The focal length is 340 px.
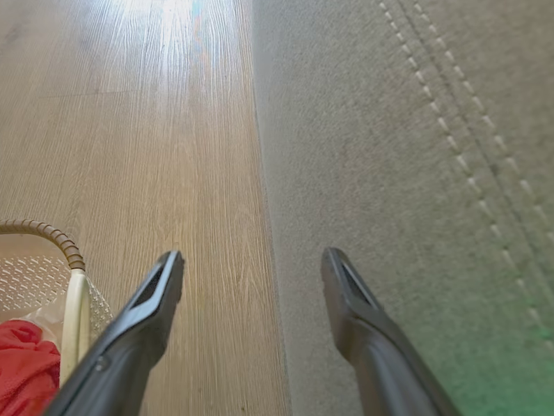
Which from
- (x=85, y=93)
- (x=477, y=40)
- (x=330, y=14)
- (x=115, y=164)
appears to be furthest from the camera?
(x=85, y=93)

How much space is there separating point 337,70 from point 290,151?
2.89 inches

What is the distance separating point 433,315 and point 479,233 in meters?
0.025

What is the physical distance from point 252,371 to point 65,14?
0.823 metres

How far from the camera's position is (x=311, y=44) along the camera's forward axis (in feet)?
0.564

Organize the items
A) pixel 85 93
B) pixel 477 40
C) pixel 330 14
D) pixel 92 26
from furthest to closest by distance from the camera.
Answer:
pixel 92 26
pixel 85 93
pixel 330 14
pixel 477 40

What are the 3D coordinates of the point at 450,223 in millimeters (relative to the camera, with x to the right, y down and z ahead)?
(42, 4, 89)

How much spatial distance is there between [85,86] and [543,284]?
0.690 meters

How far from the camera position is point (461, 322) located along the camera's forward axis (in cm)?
8.4

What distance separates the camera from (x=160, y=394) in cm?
34.5

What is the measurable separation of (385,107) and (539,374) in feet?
0.261

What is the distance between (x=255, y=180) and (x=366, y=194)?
37.5 centimetres

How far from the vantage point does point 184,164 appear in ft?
1.644

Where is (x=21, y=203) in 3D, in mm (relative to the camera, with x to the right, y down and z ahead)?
(-359, -5, 456)

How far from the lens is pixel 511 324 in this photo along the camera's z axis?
0.074 meters

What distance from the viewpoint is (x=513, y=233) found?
7.7cm

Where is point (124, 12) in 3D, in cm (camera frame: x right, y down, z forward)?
(-33.2, -42.6, 71.8)

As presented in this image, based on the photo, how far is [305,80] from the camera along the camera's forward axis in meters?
0.182

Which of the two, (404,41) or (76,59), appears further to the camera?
(76,59)

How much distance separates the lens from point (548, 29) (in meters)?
0.091

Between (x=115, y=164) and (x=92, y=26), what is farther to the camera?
(x=92, y=26)

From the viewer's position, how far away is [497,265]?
7.8 centimetres

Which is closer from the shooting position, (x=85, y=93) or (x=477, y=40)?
(x=477, y=40)
